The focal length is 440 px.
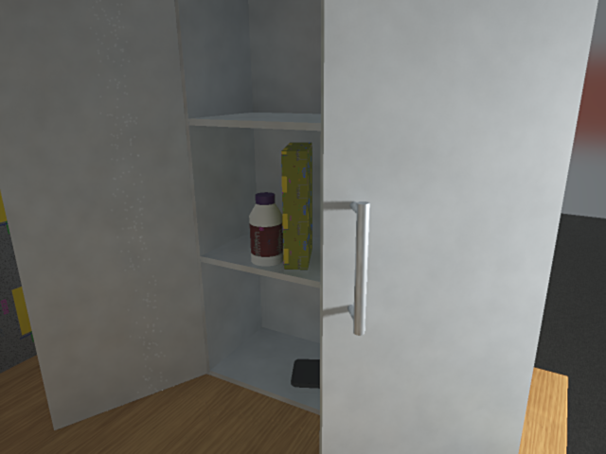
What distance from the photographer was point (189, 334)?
0.752 metres

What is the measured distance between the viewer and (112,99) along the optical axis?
0.595m

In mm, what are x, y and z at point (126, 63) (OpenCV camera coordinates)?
(-237, -219, 594)

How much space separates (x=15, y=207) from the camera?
0.564m

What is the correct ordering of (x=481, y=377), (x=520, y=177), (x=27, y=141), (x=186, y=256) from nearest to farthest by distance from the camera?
(x=520, y=177)
(x=481, y=377)
(x=27, y=141)
(x=186, y=256)

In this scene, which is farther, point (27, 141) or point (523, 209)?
point (27, 141)

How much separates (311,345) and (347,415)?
38.0 cm

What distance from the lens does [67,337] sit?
0.640m

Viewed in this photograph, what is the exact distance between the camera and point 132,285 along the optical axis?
674mm

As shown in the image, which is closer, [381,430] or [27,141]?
[381,430]

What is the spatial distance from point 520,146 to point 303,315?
0.555 metres

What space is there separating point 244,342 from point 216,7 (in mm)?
599

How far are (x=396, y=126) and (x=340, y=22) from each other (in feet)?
0.326

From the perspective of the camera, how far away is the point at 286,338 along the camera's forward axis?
88.7 centimetres

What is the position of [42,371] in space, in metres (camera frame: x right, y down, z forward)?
(-0.373, 0.206, 0.632)

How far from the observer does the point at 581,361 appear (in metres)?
2.099

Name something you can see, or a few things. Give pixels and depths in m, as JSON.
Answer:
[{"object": "box", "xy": [297, 204], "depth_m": 0.633}, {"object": "bottle", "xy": [266, 231], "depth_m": 0.662}]

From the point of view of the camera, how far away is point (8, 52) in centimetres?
52.0
